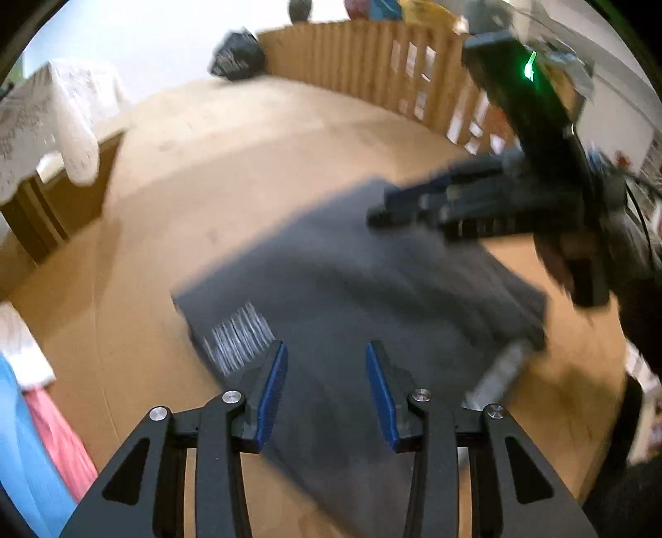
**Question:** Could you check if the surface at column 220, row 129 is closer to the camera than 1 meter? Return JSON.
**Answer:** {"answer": true}

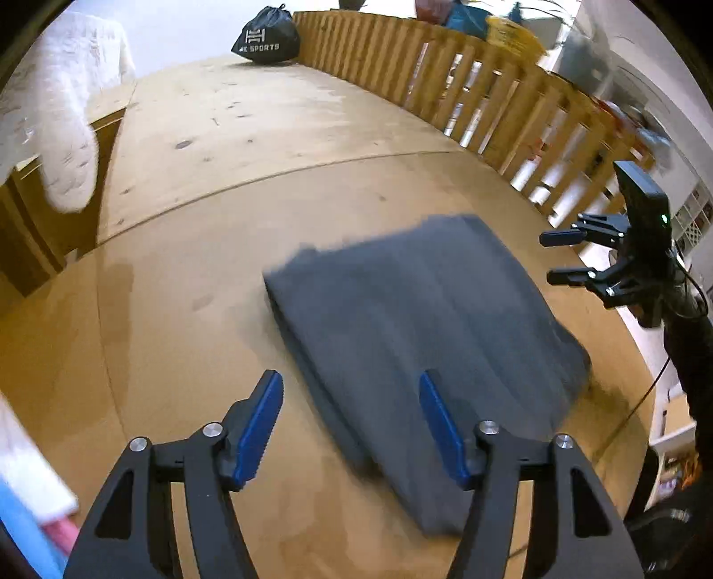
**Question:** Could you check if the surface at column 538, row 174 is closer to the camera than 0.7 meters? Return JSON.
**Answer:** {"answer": true}

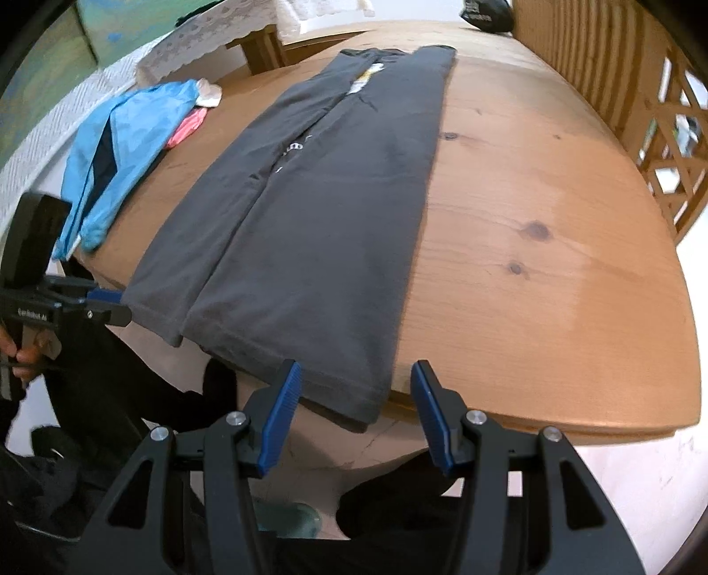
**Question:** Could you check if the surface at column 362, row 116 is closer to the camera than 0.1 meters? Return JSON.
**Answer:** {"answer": false}

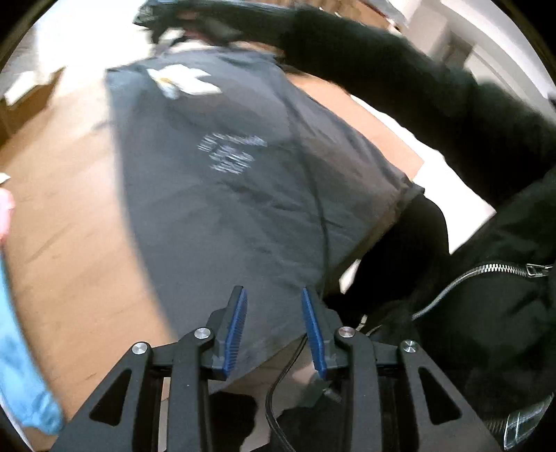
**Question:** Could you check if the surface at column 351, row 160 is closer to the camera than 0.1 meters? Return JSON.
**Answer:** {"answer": false}

